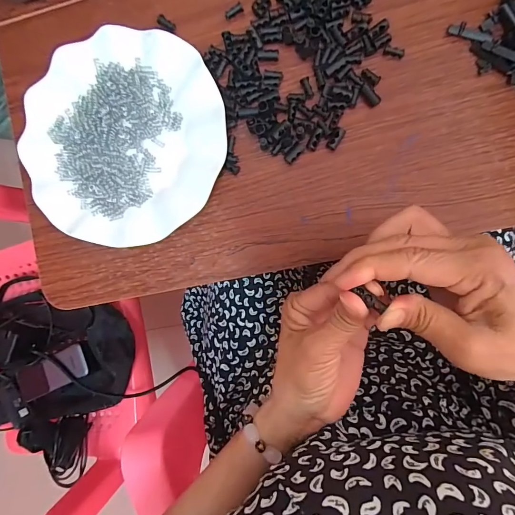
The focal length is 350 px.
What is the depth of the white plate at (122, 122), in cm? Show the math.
Endpoints: (119, 25), (119, 247)
True size ≈ 20.2 cm
Apparent size = 247 - 25 = 222 px
Depth = focal length · true size / apparent size = 350 · 20.2 / 222 = 31.8 cm
